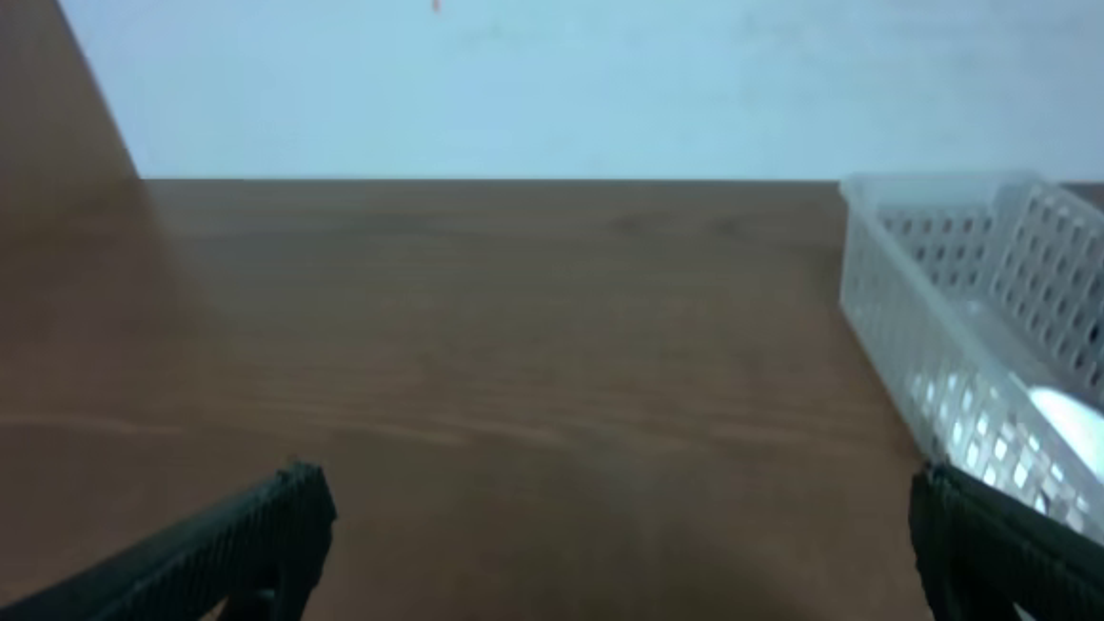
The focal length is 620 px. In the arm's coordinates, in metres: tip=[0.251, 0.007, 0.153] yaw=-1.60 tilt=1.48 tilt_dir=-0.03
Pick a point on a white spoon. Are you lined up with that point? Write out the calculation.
White spoon: at (1093, 437)
Going straight down, the gripper lands: below the picture
Gap right in the picture: about 0.231 m
Gap up in the picture: about 0.150 m
Picture right, in the arm's axes = (cos(yaw), sin(yaw)) = (cos(-1.60), sin(-1.60)) = (-0.029, -1.000)
Picture up, in the arm's axes = (-sin(yaw), cos(yaw)) = (1.000, -0.029)
Move = gap right * picture right + gap up * picture up = 0.231 * (-0.029, -1.000) + 0.150 * (1.000, -0.029) = (0.143, -0.235) m
New position = tip + move = (0.251, 0.007) + (0.143, -0.235) = (0.394, -0.228) m
Distance to move = sqrt(0.143^2 + (-0.235)^2) = 0.275 m
Lined up (within 0.02 m)? 0.275 >= 0.02, so no
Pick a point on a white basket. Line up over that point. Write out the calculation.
White basket: at (1013, 296)
Going straight down, the gripper lands: below the picture
Gap right in the picture: about 0.257 m
Gap up in the picture: about 0.270 m
Picture right, in the arm's axes = (cos(yaw), sin(yaw)) = (cos(-1.60), sin(-1.60)) = (-0.029, -1.000)
Picture up, in the arm's axes = (-sin(yaw), cos(yaw)) = (1.000, -0.029)
Move = gap right * picture right + gap up * picture up = 0.257 * (-0.029, -1.000) + 0.270 * (1.000, -0.029) = (0.263, -0.265) m
New position = tip + move = (0.251, 0.007) + (0.263, -0.265) = (0.514, -0.258) m
Distance to move = sqrt(0.263^2 + (-0.265)^2) = 0.373 m
Lined up before the move (within 0.02 m)? 0.373 >= 0.02, so no
